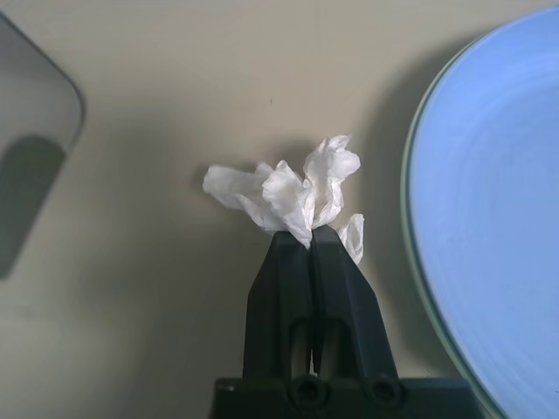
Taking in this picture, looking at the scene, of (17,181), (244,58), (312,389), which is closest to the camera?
(312,389)

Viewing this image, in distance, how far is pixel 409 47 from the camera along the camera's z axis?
0.174m

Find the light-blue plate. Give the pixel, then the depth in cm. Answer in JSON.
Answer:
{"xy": [489, 219], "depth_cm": 13.6}

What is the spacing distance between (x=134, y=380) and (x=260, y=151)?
0.106m

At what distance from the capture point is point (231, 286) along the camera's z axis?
0.138 metres

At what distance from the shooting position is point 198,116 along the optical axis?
0.533ft

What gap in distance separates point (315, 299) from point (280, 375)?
2.3 cm

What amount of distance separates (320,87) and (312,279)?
4.23 inches

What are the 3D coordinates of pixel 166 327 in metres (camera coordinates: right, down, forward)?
(-0.042, 0.046, 0.133)

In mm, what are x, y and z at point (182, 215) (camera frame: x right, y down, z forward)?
(-39, 3, 147)

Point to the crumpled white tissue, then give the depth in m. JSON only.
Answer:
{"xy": [293, 195], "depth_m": 0.113}

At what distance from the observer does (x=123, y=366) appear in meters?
0.129

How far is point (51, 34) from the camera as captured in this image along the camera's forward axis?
178 mm

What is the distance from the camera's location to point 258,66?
0.171m

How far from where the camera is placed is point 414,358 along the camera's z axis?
129 mm

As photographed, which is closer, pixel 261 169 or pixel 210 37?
pixel 261 169

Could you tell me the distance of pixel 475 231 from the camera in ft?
0.442

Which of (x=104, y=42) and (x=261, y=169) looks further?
(x=104, y=42)

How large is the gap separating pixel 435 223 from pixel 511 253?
0.108ft
